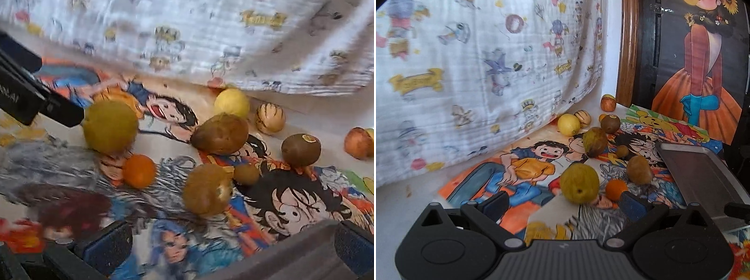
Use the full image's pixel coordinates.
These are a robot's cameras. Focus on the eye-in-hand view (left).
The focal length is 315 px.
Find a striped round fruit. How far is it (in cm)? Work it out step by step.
Pixel: (270, 118)
Endpoints: (264, 133), (274, 104)
Size in pixels = sqrt((274 - 264)**2 + (133 - 104)**2) = 31 px
Real size ~ 5.1 cm
Distance = focal length * real size / size in pixels = 315 * 5.1 / 31 = 51.8 cm
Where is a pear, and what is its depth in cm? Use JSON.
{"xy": [110, 125], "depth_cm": 28.0}
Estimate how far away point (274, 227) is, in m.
0.33
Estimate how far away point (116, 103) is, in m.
0.29
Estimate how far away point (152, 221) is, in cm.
25.1
